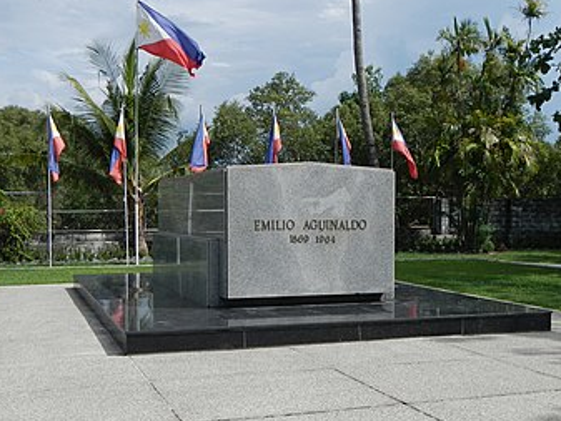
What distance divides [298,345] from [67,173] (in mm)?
17827

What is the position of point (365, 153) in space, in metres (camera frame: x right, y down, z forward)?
(3.26, -2.16, 30.72)

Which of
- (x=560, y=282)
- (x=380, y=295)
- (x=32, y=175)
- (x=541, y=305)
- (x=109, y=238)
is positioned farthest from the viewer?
(x=32, y=175)

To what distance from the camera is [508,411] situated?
15.5 feet

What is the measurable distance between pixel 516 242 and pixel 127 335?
2250 centimetres

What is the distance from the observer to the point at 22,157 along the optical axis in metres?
23.9

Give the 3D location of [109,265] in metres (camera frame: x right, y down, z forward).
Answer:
(-4.24, 1.37, 20.03)

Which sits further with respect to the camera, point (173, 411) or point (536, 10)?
point (536, 10)

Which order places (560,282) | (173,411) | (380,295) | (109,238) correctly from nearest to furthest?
(173,411)
(380,295)
(560,282)
(109,238)

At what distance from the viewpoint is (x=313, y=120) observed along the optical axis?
3888 centimetres

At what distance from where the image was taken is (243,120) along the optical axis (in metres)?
35.2

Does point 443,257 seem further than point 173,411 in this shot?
Yes

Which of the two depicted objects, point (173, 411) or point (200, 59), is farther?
point (200, 59)

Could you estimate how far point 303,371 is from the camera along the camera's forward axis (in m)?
5.98

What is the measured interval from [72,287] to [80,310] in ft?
11.5

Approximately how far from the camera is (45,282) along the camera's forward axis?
1465 centimetres

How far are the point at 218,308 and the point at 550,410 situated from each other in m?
4.36

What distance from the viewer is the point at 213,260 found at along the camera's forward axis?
8474 millimetres

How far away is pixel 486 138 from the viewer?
2356cm

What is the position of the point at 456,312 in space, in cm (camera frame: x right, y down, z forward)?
(183, 106, 820)

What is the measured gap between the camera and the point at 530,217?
27.5 meters

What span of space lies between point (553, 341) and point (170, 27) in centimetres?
994

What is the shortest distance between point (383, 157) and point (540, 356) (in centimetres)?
2380
